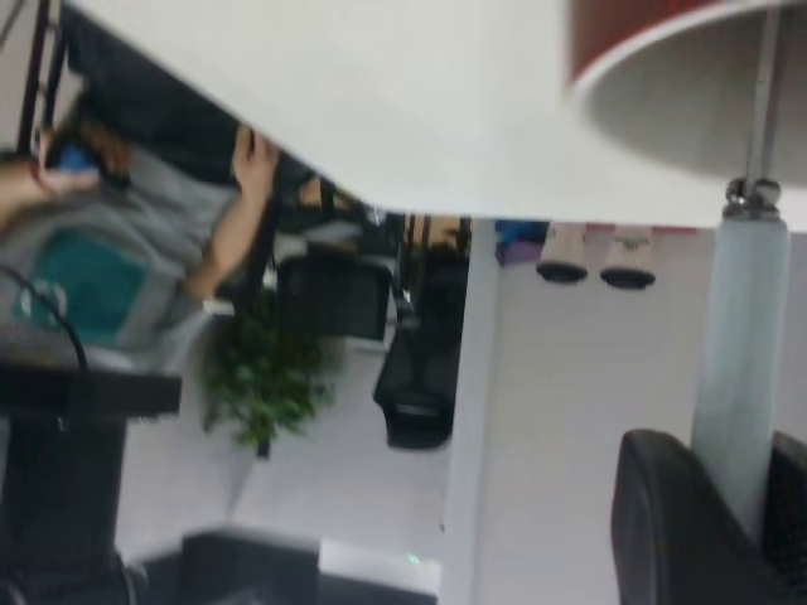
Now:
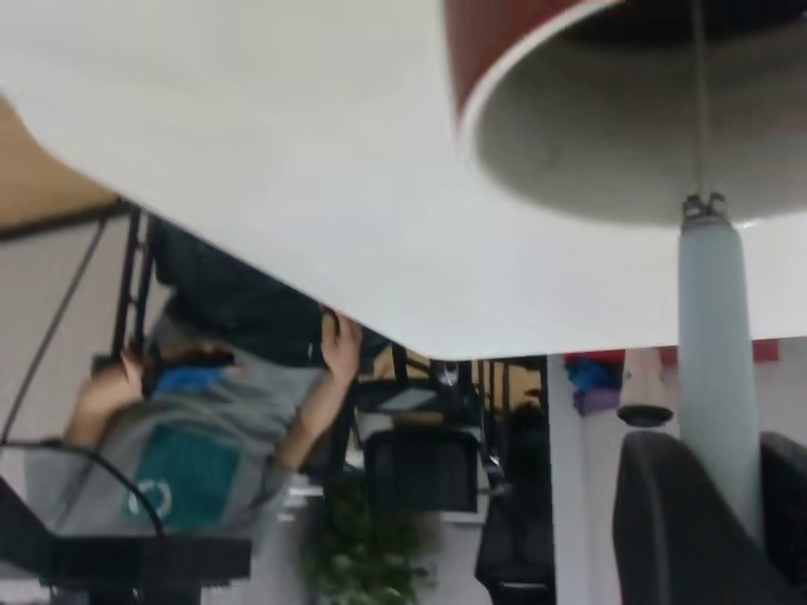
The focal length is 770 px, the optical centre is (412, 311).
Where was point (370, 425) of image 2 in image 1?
[283, 247]
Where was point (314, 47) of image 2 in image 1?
out of view
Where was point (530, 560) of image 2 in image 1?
[427, 388]
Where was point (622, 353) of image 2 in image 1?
hidden
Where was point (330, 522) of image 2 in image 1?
[236, 335]
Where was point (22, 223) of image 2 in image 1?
out of view
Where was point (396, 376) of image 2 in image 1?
[322, 206]
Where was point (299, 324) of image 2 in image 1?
[220, 140]
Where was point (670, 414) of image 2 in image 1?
[585, 273]
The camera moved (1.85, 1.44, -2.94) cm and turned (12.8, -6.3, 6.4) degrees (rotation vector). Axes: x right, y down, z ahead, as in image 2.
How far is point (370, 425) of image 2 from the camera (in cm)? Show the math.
In image 1: (283, 247)
Lens distortion: small
With the camera's turn undone = (283, 247) rotated by (-12.8, 6.3, -6.4) degrees = (372, 429)
Shift in y = 429 - 425 = 4 px, too small to triangulate
Depth ≈ 337.8 cm
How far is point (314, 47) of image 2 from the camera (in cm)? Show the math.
In image 1: out of view, so can't triangulate
Depth ≈ 25.4 cm
